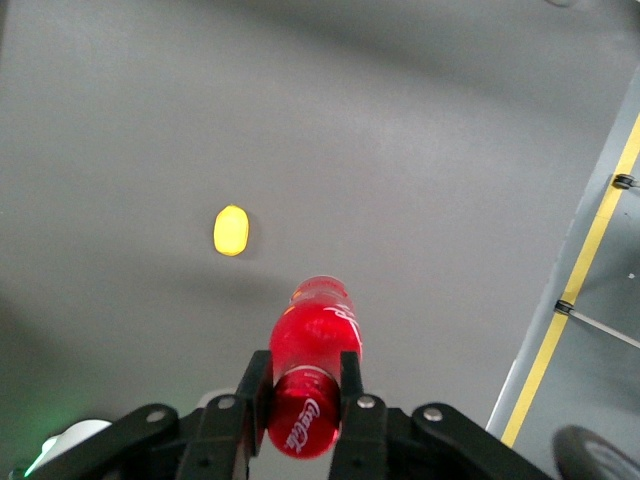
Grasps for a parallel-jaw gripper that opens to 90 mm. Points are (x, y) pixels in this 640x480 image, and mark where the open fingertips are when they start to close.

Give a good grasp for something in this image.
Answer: [[212, 225], [255, 233]]

